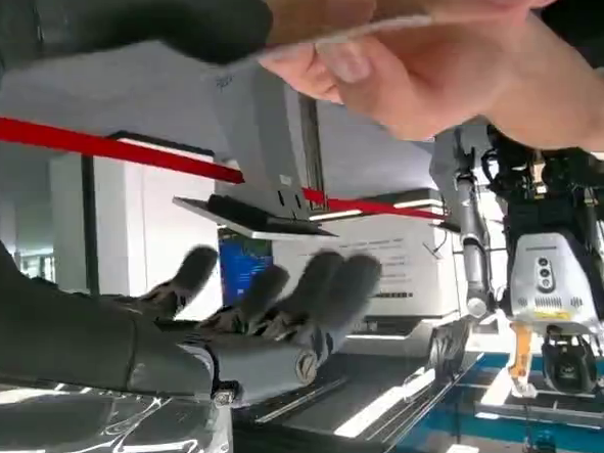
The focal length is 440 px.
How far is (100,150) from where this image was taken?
3.195ft

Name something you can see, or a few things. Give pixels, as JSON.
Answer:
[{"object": "card", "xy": [339, 34]}]

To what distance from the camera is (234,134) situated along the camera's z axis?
1.39 meters

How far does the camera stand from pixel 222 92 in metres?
1.42

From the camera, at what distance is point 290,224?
1.33 m

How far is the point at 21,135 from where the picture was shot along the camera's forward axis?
0.84 meters

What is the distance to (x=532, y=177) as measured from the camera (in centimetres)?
199.7

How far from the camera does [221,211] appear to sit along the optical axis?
126.7cm

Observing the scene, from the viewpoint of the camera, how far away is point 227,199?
53.59 inches
